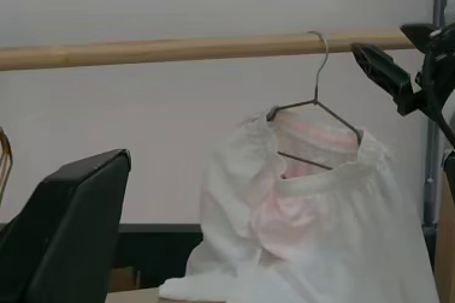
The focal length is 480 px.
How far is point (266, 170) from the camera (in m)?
0.697
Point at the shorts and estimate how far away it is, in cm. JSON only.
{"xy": [326, 262], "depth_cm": 60.2}
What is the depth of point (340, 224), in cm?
62.0
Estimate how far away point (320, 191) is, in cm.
64.4
